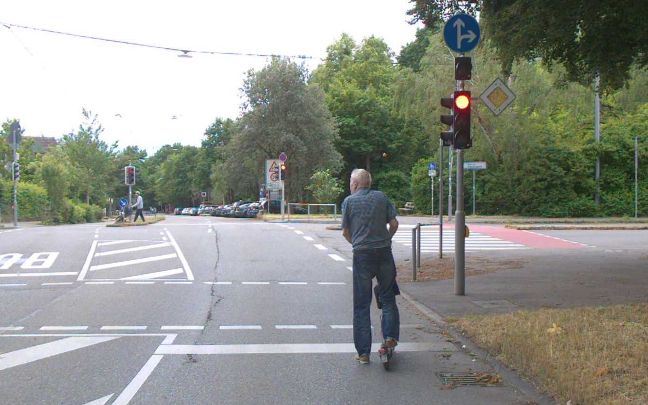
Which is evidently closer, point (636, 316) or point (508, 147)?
point (636, 316)

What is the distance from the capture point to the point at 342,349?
818 cm

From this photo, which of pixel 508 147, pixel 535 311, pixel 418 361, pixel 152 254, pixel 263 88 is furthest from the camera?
pixel 263 88

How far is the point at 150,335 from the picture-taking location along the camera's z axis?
876 cm

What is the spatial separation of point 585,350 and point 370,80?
6446cm

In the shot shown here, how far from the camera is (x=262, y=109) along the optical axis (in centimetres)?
5151

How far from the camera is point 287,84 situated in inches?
2039

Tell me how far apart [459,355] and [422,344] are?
2.11ft

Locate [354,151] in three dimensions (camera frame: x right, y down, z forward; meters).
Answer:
(2.39, -3.80, 60.76)

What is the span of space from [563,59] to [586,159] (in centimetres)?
2366

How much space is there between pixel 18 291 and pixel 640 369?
10.4 m

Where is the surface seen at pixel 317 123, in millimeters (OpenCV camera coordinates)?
(-422, -5046, 51969)

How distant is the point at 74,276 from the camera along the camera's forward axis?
15.1 metres

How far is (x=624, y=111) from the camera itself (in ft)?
171

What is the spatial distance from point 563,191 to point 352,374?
3793cm

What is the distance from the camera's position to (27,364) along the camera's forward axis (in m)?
7.29

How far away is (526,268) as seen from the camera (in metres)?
16.7

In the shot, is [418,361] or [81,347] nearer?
[418,361]

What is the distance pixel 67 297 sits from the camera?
39.3 ft

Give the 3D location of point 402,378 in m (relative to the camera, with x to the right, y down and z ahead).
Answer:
(0.70, 1.50, 6.90)

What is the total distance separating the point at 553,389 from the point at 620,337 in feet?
4.48

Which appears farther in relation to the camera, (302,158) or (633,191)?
(302,158)

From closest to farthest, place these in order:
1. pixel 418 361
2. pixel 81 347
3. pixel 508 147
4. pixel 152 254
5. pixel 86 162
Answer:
pixel 418 361, pixel 81 347, pixel 152 254, pixel 508 147, pixel 86 162
